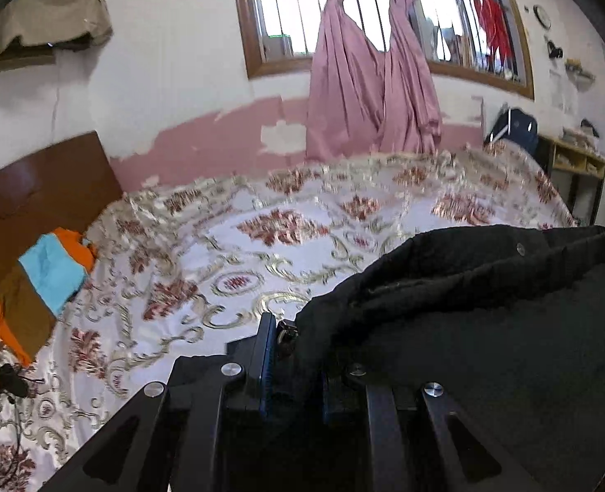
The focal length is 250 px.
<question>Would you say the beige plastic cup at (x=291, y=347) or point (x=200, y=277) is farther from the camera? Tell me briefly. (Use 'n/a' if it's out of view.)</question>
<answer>n/a</answer>
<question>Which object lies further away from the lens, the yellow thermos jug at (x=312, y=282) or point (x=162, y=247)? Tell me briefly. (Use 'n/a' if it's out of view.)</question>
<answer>n/a</answer>
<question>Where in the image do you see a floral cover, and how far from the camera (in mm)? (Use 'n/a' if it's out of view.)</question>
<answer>(x=295, y=232), 521 mm</answer>
